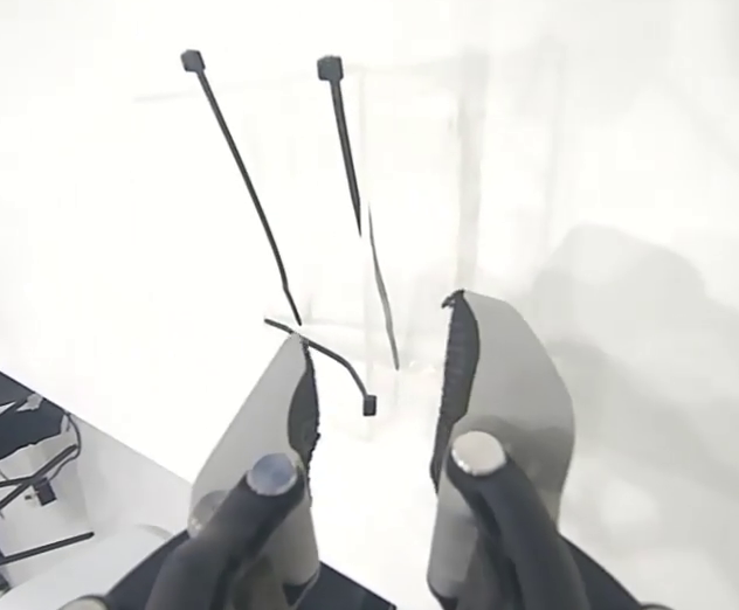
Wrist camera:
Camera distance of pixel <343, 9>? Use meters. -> 0.167 m from the camera.
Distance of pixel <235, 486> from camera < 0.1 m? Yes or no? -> Yes.
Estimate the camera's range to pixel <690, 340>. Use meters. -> I'd estimate 0.121 m.
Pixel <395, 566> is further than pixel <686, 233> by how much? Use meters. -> By about 0.092 m.
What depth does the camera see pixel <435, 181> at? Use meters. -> 0.159 m, roughly.
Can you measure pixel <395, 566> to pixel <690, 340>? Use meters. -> Estimated: 0.150 m.
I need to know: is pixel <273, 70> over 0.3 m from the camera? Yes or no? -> No.
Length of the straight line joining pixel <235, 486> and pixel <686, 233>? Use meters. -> It's about 0.112 m.
